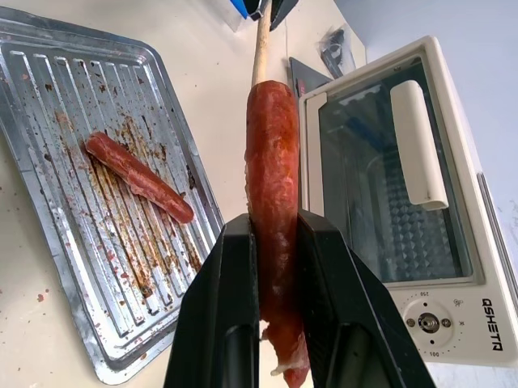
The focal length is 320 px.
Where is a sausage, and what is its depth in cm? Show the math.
Location: (270, 161)
Edge pixels: (268, 81), (281, 371)
Apparent size = sqrt((281 - 268)^2 + (371 - 81)^2) = 290 px
Real size ≈ 8.2 cm
Depth = focal length * real size / apparent size = 320 * 8.2 / 290 = 9.0 cm
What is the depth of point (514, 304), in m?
0.237
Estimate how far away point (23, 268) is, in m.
0.176
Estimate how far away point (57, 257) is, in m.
0.184
